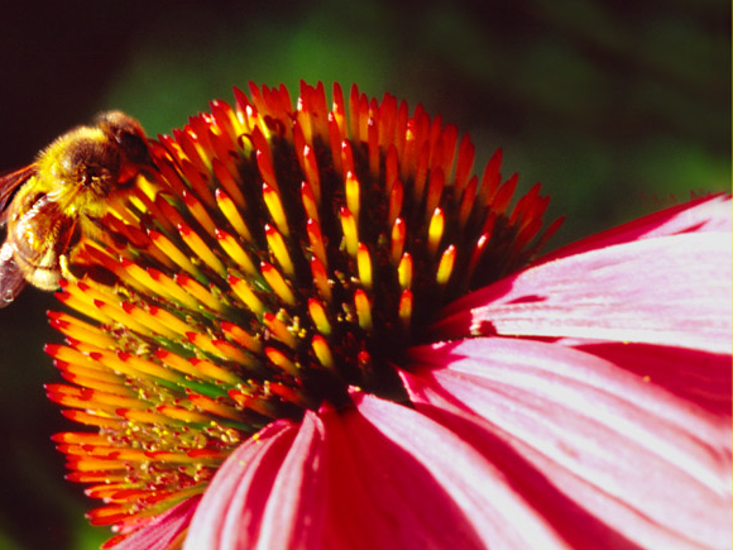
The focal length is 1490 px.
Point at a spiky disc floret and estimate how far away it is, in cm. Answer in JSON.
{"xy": [267, 280], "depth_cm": 8.8}
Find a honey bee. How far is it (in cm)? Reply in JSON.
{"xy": [52, 202], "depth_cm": 9.6}
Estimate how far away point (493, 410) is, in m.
0.075
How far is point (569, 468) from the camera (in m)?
0.071
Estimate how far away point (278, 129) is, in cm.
9.6
